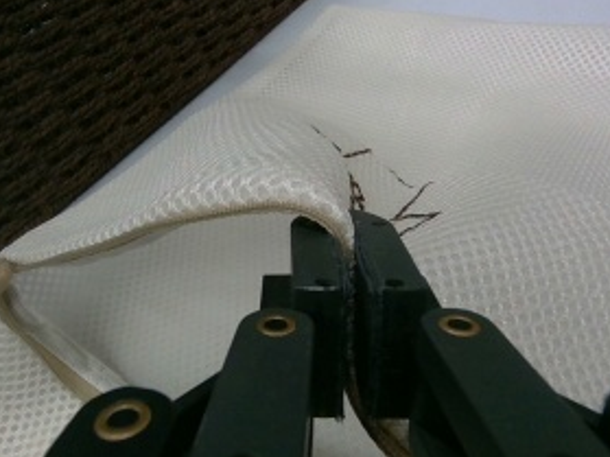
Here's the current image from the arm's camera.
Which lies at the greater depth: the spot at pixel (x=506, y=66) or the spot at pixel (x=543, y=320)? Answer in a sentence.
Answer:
Measured from the camera, the farther of the spot at pixel (x=506, y=66) and the spot at pixel (x=543, y=320) is the spot at pixel (x=506, y=66).
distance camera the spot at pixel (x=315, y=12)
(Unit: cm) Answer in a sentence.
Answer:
The camera is separated from the spot at pixel (x=315, y=12) by 38.5 centimetres.
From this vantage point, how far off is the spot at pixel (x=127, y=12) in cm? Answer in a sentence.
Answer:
The distance between the lens and the spot at pixel (x=127, y=12) is 26.5 centimetres.
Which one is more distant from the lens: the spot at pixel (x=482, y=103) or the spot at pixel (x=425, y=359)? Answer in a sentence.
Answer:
When the spot at pixel (x=482, y=103) and the spot at pixel (x=425, y=359) are compared by camera distance, the farther is the spot at pixel (x=482, y=103).
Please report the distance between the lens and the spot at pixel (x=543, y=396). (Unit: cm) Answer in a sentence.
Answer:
The z-distance from the camera to the spot at pixel (x=543, y=396) is 5.7 centimetres.
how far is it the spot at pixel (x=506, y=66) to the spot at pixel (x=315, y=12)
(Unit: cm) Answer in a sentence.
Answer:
The actual distance between the spot at pixel (x=506, y=66) and the spot at pixel (x=315, y=12) is close to 17.6 centimetres.
